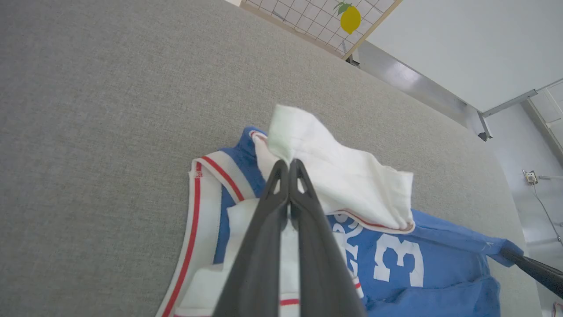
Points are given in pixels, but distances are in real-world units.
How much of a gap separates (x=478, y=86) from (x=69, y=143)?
174.1 cm

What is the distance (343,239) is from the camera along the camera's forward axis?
0.738ft

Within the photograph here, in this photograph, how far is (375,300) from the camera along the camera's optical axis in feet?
0.71

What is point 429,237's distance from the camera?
0.27 meters

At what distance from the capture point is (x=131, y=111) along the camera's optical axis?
18.9 centimetres

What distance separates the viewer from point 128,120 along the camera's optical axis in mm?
185

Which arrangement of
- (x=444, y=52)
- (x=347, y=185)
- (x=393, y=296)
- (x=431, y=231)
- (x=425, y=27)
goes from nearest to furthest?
1. (x=347, y=185)
2. (x=393, y=296)
3. (x=431, y=231)
4. (x=425, y=27)
5. (x=444, y=52)

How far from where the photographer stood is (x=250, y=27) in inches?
12.01

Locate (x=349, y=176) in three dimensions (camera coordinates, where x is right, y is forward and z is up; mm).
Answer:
(45, 138, -17)

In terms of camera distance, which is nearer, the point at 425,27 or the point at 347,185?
the point at 347,185

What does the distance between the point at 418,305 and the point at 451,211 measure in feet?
0.60

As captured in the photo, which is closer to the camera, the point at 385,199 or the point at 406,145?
the point at 385,199

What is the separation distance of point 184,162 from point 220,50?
0.15 metres

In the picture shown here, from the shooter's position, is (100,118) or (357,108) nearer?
(100,118)

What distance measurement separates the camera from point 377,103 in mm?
370

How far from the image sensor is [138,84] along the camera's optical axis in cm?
20.1

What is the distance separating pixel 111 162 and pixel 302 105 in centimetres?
21.0

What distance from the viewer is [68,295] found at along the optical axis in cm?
13.2

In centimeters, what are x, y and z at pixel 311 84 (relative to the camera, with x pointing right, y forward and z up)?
(4.5, 30.7, 9.3)

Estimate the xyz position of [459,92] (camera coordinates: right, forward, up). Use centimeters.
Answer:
(110.2, 127.3, 34.7)

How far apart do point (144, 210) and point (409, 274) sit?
29.8cm

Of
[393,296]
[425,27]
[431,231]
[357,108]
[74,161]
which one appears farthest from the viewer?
[425,27]

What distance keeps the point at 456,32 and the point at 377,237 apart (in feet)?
3.90
